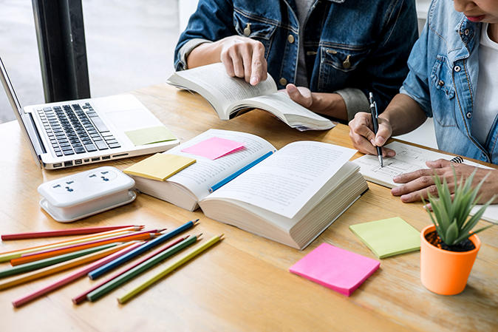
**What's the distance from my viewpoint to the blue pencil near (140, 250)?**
Around 685mm

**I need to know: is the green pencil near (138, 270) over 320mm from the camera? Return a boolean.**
True

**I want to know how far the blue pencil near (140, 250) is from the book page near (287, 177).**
Around 233mm

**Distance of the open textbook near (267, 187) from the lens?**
Around 763mm

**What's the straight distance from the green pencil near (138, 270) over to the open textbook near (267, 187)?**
Around 211mm

